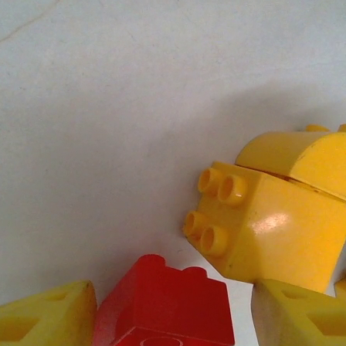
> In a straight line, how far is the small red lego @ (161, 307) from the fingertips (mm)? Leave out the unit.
13
